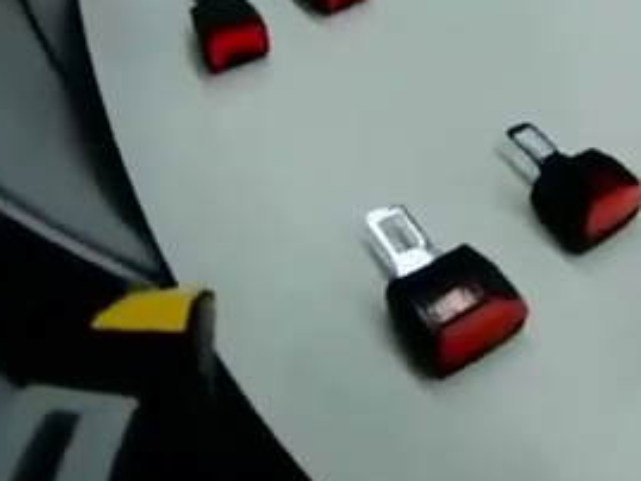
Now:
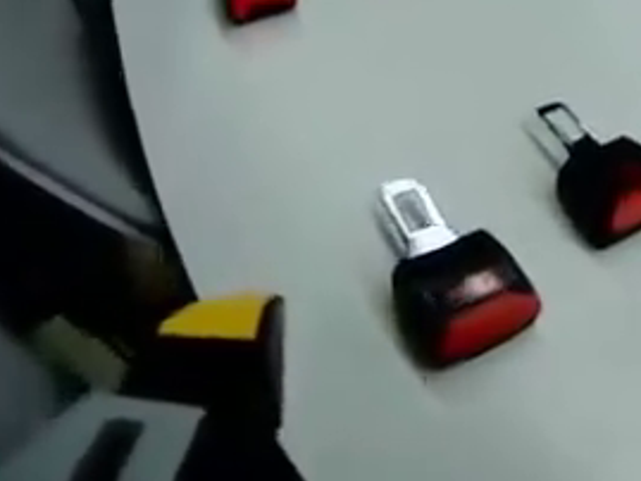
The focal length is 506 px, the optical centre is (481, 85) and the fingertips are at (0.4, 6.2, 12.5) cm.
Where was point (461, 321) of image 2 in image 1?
[454, 331]
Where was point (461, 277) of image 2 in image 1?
[449, 289]
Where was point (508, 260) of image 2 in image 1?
[493, 271]
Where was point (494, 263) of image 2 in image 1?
[480, 274]
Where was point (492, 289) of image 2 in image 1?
[479, 298]
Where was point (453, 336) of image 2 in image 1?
[449, 346]
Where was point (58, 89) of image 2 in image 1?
[47, 143]
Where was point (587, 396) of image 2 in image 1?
[581, 392]
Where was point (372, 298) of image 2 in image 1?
[369, 317]
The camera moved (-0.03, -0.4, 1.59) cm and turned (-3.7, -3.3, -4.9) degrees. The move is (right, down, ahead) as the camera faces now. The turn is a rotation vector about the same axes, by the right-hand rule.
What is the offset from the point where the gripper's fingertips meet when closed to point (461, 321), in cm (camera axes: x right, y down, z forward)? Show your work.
Same point in image 1: (454, 331)
Lens distortion: too large to triangulate
Estimated depth ≈ 18.0 cm
Right of the camera ≈ -0.8 cm
Down from the camera ≈ 9.1 cm
Offset = (right, down, depth) - fingertips = (-0.8, 9.1, 18.0) - (0.4, 6.2, 12.5) = (-1.2, 2.9, 5.5) cm
Would closing now pinch that exact spot? no
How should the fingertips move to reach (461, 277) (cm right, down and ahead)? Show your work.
Same point in image 1: (449, 289)
Lens distortion: too large to triangulate
Estimated depth ≈ 19.1 cm
Right of the camera ≈ -0.8 cm
Down from the camera ≈ 7.6 cm
Offset = (right, down, depth) - fingertips = (-0.8, 7.6, 19.1) - (0.4, 6.2, 12.5) = (-1.2, 1.4, 6.6) cm
Would closing now pinch that exact spot? no
